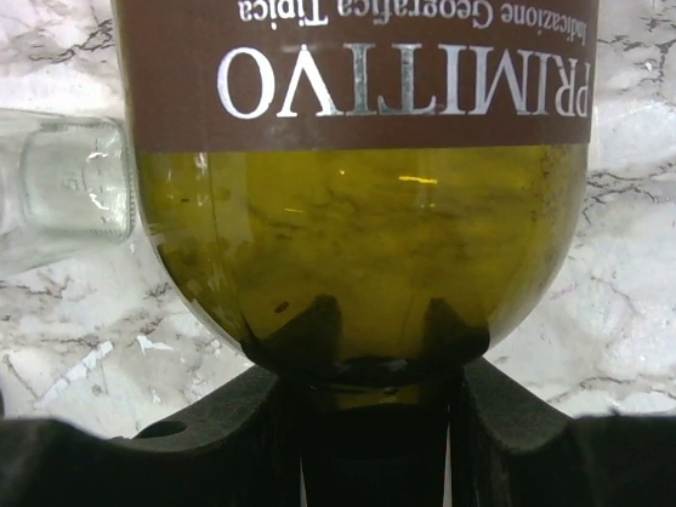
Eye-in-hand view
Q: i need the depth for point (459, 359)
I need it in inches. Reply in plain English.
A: It's roughly 3.1 in from the lens.
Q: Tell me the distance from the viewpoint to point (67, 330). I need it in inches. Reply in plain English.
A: Depth: 10.2 in.
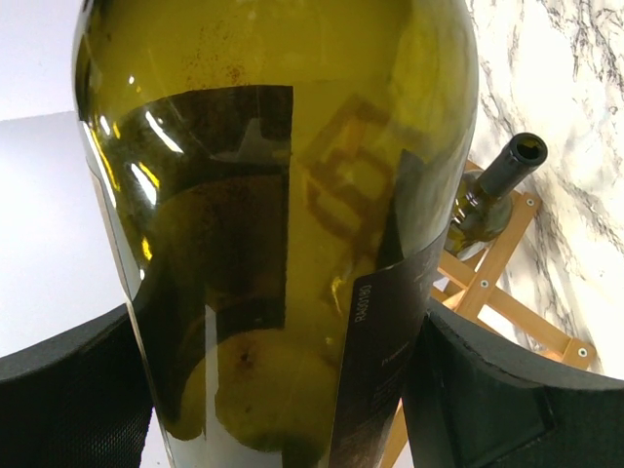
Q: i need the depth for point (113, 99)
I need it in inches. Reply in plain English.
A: It's roughly 2.4 in from the lens.
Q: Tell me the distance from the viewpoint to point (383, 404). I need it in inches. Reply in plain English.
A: Depth: 3.7 in.
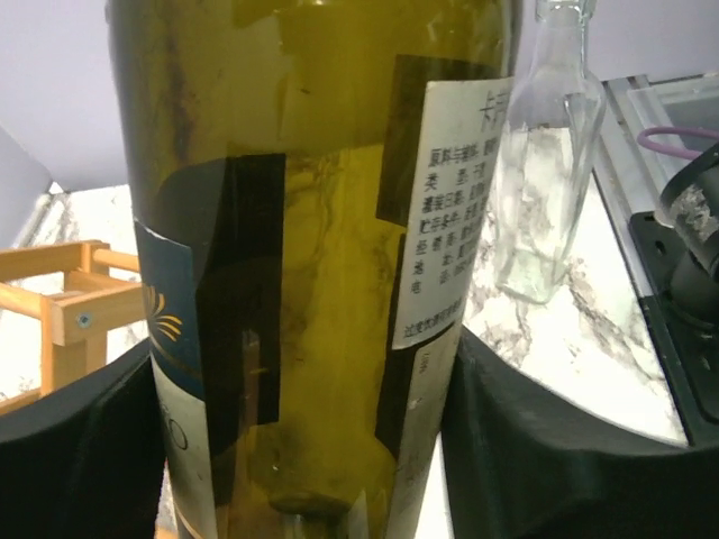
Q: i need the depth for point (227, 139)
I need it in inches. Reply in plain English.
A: It's roughly 2.6 in from the lens.
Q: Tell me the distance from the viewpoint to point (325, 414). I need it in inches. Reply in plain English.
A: Depth: 3.3 in.
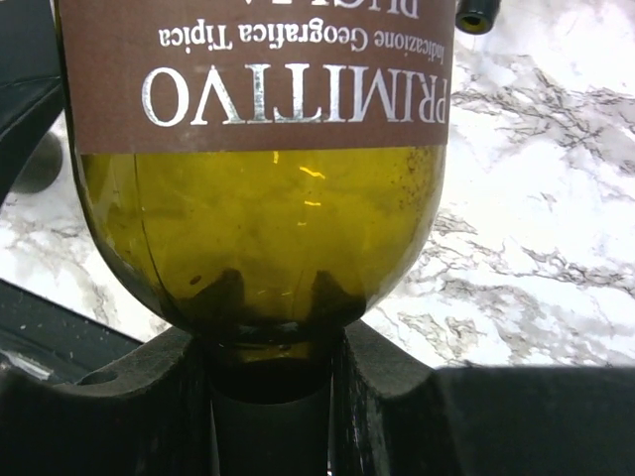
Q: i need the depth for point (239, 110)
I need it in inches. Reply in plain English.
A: It's roughly 2.3 in from the lens.
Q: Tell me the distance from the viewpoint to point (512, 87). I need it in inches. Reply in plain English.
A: Depth: 15.4 in.
